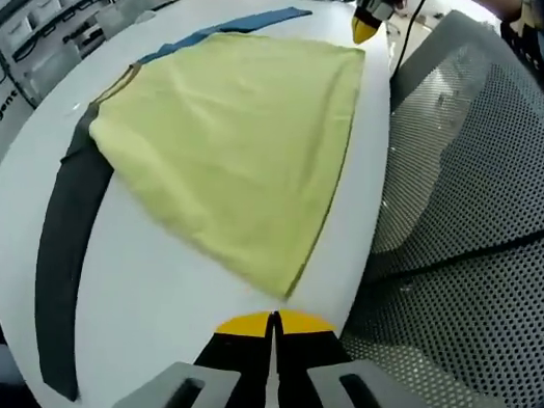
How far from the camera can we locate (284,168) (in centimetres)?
18.0

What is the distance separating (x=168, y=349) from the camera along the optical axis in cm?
12.3

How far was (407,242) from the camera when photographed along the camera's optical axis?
0.456 feet

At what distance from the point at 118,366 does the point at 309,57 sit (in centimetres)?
42.6

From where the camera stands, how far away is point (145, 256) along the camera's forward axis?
0.15m

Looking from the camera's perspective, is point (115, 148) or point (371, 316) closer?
point (371, 316)

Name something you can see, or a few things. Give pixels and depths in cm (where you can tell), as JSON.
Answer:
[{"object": "dark grey sleeve", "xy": [63, 266]}, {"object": "table", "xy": [157, 297], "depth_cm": 14.0}, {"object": "garment", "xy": [235, 141], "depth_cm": 19.6}, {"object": "chair", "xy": [484, 214]}]

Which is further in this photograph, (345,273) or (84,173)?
(84,173)

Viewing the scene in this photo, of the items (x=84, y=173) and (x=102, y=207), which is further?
(x=84, y=173)

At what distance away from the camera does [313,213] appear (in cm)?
16.1

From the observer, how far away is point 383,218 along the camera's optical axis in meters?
0.16

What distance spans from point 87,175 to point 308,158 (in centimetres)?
25.6

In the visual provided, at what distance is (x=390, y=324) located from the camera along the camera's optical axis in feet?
0.38

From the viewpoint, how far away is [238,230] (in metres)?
0.16

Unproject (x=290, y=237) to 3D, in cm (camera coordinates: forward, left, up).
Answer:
(15.4, -1.3, -2.3)

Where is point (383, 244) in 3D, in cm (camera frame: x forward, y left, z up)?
(14.8, -8.4, -2.9)

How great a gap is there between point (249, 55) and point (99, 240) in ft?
1.04

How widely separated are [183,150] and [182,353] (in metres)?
0.18
